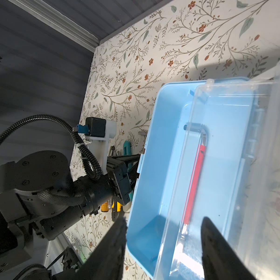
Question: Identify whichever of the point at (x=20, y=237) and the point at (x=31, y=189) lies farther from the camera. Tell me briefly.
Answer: Looks like the point at (x=20, y=237).

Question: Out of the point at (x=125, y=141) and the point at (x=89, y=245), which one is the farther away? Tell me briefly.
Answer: The point at (x=89, y=245), I'd say.

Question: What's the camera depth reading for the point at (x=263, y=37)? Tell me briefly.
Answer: Roughly 212 mm from the viewpoint.

